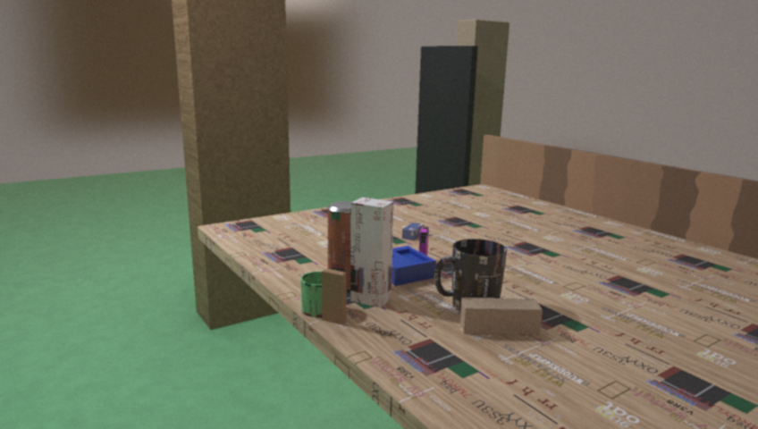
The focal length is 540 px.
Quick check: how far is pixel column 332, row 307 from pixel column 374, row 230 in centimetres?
approximately 12.2 cm
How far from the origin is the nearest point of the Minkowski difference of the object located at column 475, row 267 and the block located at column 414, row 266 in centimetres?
approximately 7.7 cm
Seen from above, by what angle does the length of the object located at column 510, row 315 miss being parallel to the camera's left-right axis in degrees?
approximately 0 deg
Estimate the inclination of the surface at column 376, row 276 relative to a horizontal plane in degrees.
approximately 90 deg
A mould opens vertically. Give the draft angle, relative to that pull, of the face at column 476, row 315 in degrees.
approximately 0 deg
